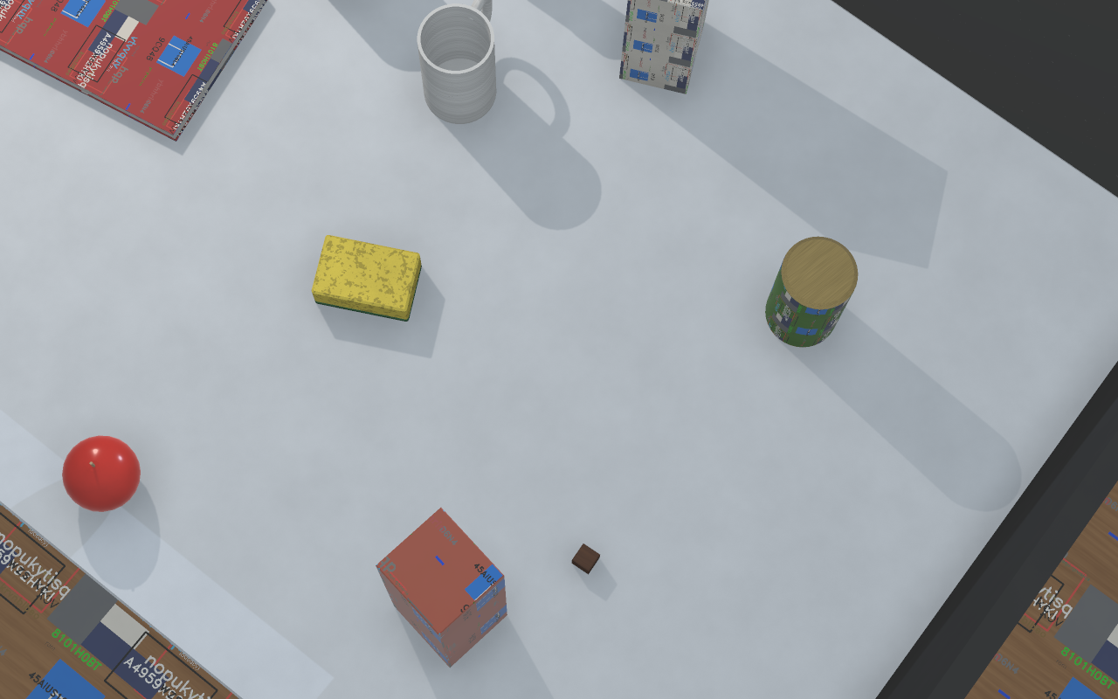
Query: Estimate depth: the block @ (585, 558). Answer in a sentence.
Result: The block @ (585, 558) sits 163cm from the camera.
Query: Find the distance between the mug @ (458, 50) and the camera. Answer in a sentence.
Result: The camera depth at the mug @ (458, 50) is 176cm.
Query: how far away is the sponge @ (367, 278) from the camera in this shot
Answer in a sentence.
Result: The range from the camera to the sponge @ (367, 278) is 169cm.
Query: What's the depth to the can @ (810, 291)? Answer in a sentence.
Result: The image puts the can @ (810, 291) at a depth of 160cm.
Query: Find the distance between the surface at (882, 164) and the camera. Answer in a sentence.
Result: In this image, the depth of the surface at (882, 164) is roughly 176cm.
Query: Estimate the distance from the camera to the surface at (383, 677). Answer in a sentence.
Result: Measured from the camera, the surface at (383, 677) is 162cm away.
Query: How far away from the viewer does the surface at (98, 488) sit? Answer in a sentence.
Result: The surface at (98, 488) appears at a camera distance of 160cm.
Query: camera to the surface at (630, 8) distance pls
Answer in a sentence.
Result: The image puts the surface at (630, 8) at a depth of 164cm.
